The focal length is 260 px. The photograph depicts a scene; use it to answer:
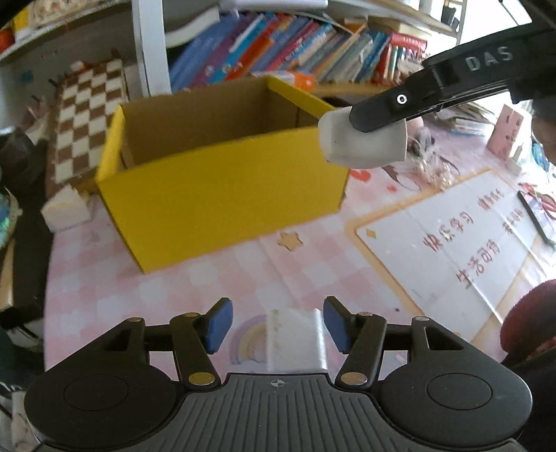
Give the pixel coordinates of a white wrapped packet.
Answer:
(295,339)

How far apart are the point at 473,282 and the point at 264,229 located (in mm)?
268

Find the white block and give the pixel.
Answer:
(363, 143)

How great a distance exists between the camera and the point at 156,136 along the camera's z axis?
342 mm

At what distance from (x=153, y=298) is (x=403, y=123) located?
25.3cm

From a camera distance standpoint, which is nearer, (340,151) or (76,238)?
(340,151)

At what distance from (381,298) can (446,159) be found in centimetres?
41.7

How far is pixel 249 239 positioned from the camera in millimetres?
280

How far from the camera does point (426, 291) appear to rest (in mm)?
247

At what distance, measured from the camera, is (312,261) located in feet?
0.878

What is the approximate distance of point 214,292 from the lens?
0.238 metres

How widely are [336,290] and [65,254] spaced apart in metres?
0.332

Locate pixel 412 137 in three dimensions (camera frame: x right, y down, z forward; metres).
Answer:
(0.264, -0.204, 0.435)

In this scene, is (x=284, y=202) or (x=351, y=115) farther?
(x=284, y=202)

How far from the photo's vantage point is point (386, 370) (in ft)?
0.632

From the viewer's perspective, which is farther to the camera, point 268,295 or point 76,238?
point 76,238

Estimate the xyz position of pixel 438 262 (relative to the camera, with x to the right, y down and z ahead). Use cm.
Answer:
(19.4, 2.7, 27.4)

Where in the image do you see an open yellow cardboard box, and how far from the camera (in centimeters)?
(222,195), 22.1 centimeters

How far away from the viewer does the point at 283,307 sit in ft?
0.758

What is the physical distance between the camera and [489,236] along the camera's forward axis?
12.27 inches
